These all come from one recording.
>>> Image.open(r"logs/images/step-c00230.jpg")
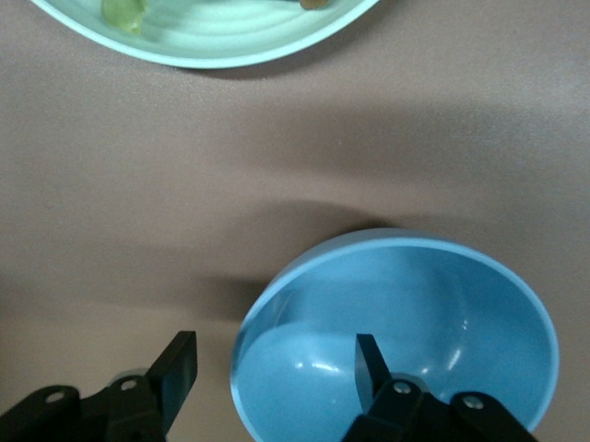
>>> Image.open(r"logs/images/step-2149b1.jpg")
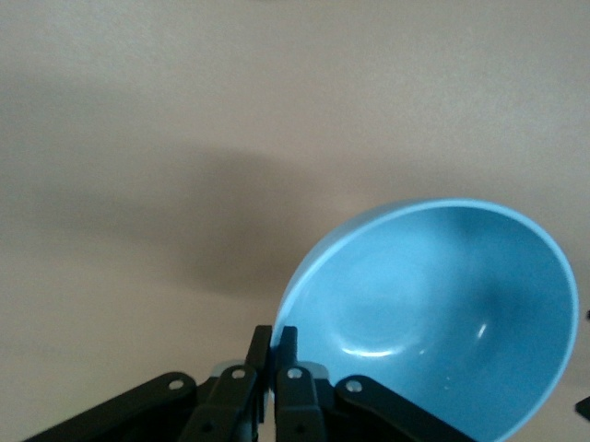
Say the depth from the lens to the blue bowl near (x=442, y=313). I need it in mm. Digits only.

190

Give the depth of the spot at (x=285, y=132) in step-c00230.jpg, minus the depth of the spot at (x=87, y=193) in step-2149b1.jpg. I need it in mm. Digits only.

-145

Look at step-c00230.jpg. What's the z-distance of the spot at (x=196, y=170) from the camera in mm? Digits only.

179

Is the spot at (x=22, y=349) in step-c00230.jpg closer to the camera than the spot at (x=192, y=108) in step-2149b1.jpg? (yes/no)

Yes.

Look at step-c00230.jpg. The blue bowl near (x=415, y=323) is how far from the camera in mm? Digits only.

195

